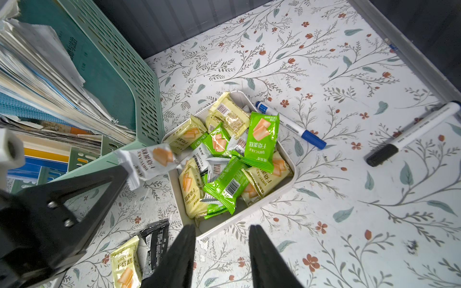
Seen from the wrist camera, the dozen wrapped cookies at column 262, row 137 is offset from the fingertips by 5.6 cm to the right.
Looking down the gripper's axis, the fingertips are behind the dozen wrapped cookies at column 262, row 137 by 16.0 cm.
